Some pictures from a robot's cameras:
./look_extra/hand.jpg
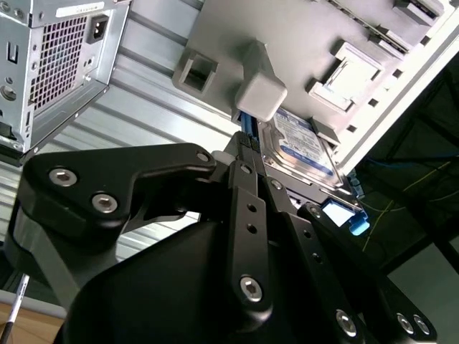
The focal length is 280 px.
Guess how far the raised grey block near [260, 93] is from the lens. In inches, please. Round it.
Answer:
About 8 inches
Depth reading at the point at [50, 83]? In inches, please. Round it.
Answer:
About 9 inches
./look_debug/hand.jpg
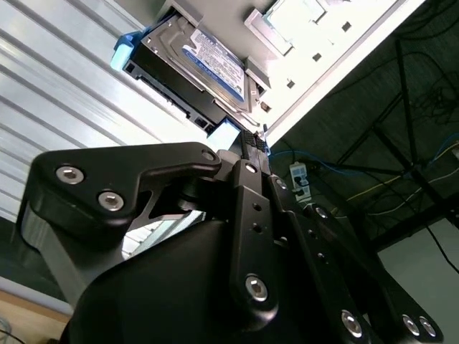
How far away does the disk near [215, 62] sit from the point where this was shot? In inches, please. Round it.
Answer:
About 9 inches
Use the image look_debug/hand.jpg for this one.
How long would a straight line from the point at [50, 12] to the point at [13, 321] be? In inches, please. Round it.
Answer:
About 28 inches
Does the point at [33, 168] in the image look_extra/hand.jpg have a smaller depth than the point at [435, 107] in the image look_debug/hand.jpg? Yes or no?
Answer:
Yes
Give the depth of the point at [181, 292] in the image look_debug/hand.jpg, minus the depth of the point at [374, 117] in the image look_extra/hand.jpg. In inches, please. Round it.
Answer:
-12 inches
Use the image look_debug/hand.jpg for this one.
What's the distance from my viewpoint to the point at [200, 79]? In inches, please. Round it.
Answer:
About 7 inches
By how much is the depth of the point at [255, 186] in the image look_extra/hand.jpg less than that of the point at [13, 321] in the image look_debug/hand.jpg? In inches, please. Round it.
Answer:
21 inches
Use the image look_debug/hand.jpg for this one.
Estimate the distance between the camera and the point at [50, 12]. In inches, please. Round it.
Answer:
About 12 inches
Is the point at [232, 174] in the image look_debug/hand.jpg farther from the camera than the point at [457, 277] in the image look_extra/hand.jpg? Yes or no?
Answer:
No
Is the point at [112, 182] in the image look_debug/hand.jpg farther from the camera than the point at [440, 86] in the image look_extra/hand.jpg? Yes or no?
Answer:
No
